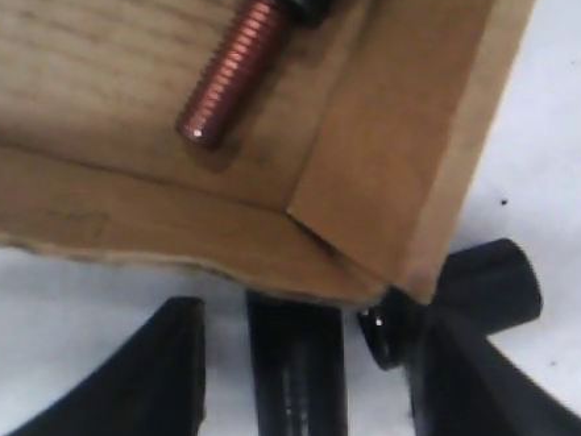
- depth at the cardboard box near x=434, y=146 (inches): 4
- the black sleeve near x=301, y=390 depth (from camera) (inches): 5
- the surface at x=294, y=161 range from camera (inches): 5
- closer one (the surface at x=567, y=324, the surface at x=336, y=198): surface at x=336, y=198
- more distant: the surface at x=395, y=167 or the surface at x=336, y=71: surface at x=336, y=71
